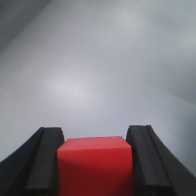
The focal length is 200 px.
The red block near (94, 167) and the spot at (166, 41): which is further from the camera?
spot at (166, 41)

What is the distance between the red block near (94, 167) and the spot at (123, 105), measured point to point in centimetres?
114

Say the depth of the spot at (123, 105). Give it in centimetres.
122

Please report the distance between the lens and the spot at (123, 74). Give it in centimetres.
134

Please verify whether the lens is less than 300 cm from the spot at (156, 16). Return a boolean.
True

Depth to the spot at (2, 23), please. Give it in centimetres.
156

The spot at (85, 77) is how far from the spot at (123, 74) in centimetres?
25

